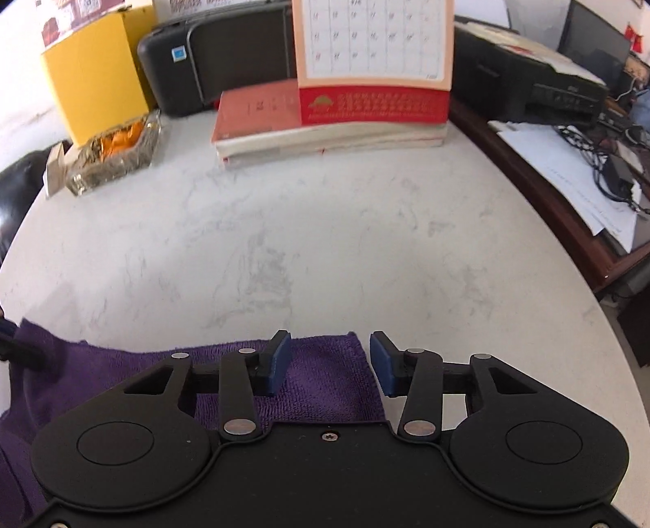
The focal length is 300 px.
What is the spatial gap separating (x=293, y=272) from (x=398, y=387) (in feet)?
0.47

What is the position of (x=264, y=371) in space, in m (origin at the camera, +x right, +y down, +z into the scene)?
(-0.020, 0.034, 0.093)

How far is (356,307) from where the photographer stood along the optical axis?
203 mm

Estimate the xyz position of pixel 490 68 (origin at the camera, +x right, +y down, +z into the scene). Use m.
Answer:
(0.268, -0.322, 0.370)

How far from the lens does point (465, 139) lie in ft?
1.11

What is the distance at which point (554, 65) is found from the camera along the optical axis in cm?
32.2

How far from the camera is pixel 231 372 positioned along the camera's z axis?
0.08 meters

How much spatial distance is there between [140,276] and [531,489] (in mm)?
275

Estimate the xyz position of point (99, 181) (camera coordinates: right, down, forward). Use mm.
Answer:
(-298, -110, 312)

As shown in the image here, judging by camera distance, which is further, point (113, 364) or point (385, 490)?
point (113, 364)

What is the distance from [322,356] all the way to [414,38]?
29.9 centimetres

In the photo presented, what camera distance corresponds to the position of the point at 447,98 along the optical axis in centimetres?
27.8

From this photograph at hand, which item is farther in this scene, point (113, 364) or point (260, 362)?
point (113, 364)

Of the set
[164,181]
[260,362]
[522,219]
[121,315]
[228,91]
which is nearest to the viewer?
[260,362]

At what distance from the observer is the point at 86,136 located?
40.9 centimetres

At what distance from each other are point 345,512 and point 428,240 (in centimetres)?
22.5

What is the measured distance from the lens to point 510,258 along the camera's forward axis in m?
0.22

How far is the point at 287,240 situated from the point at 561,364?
234mm

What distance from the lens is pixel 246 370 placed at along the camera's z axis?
84 mm

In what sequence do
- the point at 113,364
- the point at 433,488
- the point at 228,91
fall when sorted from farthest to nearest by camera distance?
the point at 228,91 > the point at 113,364 > the point at 433,488

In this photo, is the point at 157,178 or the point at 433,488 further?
the point at 157,178

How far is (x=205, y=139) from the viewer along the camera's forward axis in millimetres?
360

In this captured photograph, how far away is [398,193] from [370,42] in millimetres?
157
